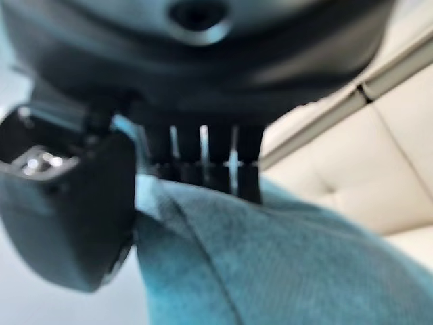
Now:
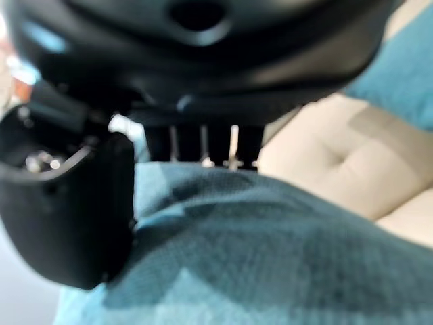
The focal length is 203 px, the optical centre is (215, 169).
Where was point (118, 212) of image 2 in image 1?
on the gripper
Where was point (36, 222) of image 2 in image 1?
on the gripper
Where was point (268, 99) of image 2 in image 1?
on the gripper
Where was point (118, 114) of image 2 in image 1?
on the gripper
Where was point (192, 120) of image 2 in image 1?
on the gripper
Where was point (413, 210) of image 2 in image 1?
out of view
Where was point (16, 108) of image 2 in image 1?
on the gripper
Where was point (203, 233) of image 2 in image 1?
moved
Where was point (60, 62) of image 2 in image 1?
on the gripper
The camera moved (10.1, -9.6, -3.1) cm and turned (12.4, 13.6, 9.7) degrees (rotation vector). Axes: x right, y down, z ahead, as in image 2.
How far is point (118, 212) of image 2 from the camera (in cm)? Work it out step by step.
In image 1: it moves with the camera, so can't triangulate
Depth: about 6.8 cm
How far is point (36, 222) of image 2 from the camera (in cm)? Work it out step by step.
In image 1: it moves with the camera, so can't triangulate
Depth: about 5.6 cm
